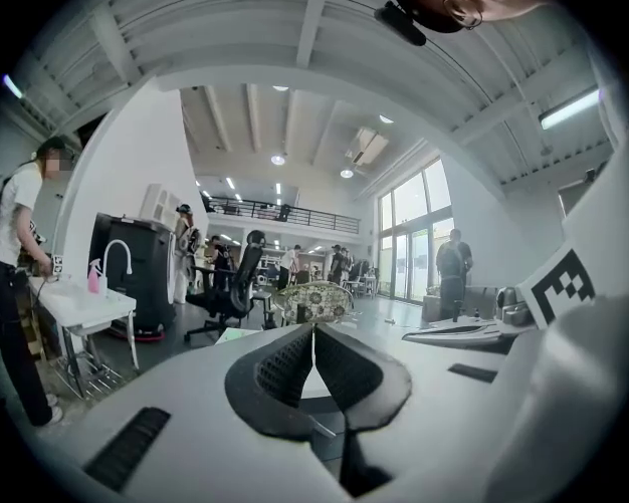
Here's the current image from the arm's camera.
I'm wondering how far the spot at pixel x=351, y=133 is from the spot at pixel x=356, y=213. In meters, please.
3.454 meters.
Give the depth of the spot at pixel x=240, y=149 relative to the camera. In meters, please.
5.386 meters.
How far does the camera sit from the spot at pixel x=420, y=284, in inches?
154.5 inches.
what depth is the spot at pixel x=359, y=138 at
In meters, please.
4.082 meters.
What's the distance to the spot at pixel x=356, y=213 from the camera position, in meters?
6.847 meters.
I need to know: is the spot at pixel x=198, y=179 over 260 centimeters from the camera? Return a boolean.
True
